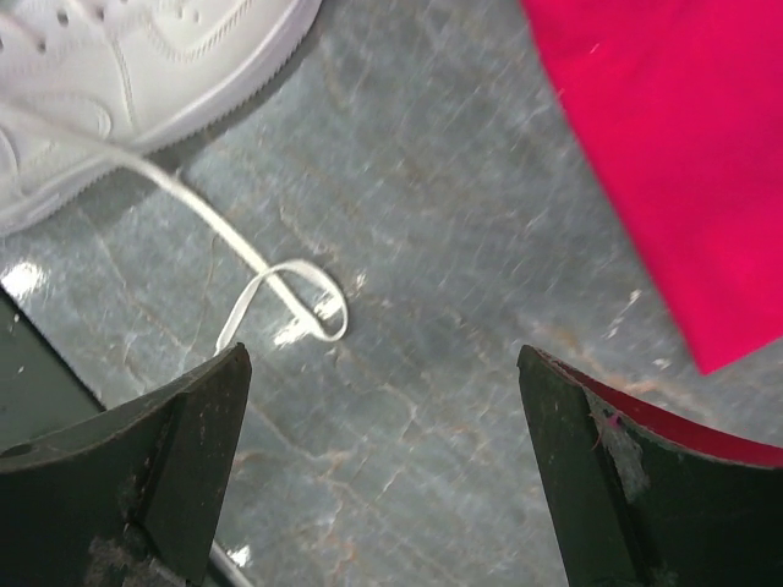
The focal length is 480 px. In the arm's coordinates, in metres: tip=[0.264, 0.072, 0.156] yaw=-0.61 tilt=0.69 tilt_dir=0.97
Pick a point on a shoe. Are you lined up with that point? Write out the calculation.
Shoe: pixel (137, 73)
Where the gripper would land if lowered vertically: (388, 287)
Offset right in the picture ≈ -0.113 m
Offset up in the picture ≈ 0.110 m
Picture right, in the arm's axes = (cos(yaw), sin(yaw)) = (cos(-0.61), sin(-0.61)) = (0.820, -0.573)
Picture up, in the arm's axes = (-sin(yaw), cos(yaw)) = (0.573, 0.820)
Move = offset right × picture right + offset up × picture up = -0.113 × (0.820, -0.573) + 0.110 × (0.573, 0.820) = (-0.030, 0.155) m
Goal = tip + move = (0.264, 0.072) + (-0.030, 0.155) = (0.234, 0.227) m
Distance to move = √((-0.030)² + 0.155²) = 0.158 m
Lined up (within 0.02 m)? 0.158 ≥ 0.02, so no
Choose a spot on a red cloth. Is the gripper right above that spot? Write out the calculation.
Red cloth: pixel (669, 84)
Where the gripper would land if lowered vertically: (388, 287)
Offset right in the picture ≈ 0.149 m
Offset up in the picture ≈ 0.110 m
Picture right, in the arm's axes = (cos(yaw), sin(yaw)) = (cos(-0.61), sin(-0.61)) = (0.820, -0.573)
Picture up, in the arm's axes = (-sin(yaw), cos(yaw)) = (0.573, 0.820)
Move = offset right × picture right + offset up × picture up = 0.149 × (0.820, -0.573) + 0.110 × (0.573, 0.820) = (0.185, 0.005) m
Goal = tip + move = (0.264, 0.072) + (0.185, 0.005) = (0.449, 0.077) m
Distance to move = √(0.185² + 0.005²) = 0.185 m
Lined up (within 0.02 m)? 0.185 ≥ 0.02, so no
